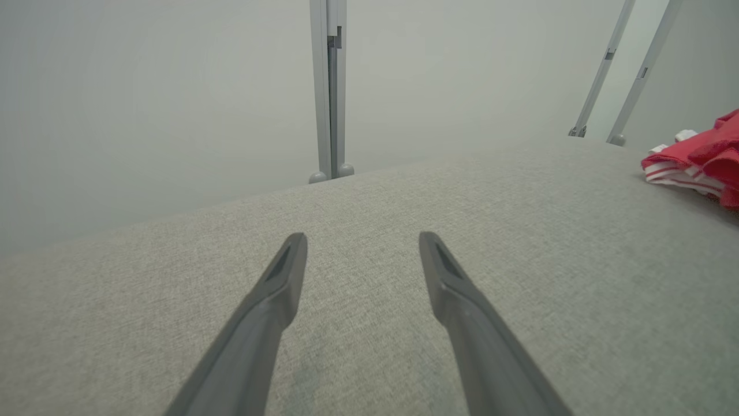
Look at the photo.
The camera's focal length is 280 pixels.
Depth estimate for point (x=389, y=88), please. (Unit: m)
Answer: 0.601 m.
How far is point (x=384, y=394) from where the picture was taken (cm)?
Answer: 11.5 cm.
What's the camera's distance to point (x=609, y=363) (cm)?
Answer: 13.3 cm.
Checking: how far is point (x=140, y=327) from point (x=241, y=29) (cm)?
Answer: 44.8 cm.
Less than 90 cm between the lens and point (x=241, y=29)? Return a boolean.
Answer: True
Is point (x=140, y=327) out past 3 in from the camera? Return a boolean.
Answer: True
